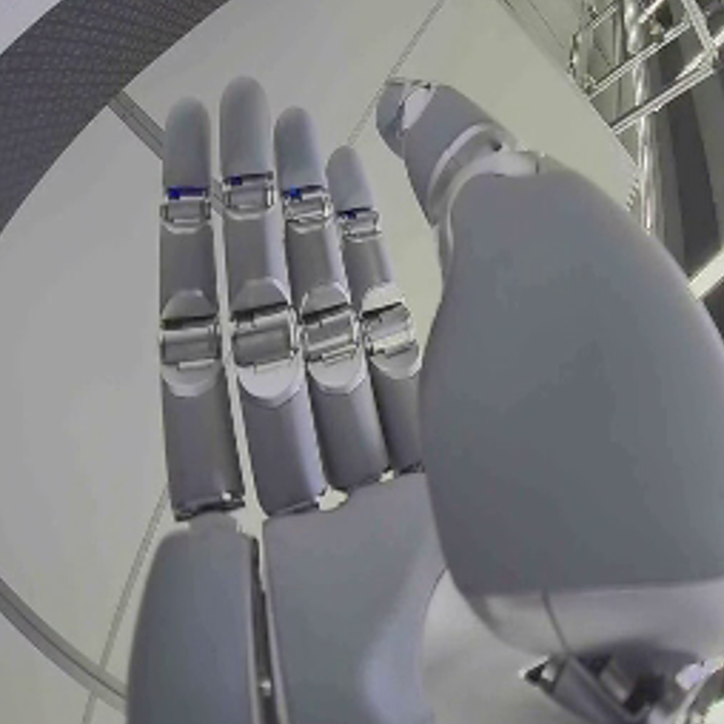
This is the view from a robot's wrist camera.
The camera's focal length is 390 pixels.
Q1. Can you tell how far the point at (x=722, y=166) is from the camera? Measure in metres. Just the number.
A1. 1.32

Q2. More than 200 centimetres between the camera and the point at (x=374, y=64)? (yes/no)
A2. No

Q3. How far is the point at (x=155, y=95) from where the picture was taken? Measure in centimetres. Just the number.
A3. 73

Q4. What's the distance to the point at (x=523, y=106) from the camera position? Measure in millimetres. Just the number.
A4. 906

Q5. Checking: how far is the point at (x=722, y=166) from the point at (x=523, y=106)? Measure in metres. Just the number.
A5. 1.56

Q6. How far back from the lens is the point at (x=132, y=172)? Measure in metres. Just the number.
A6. 0.75

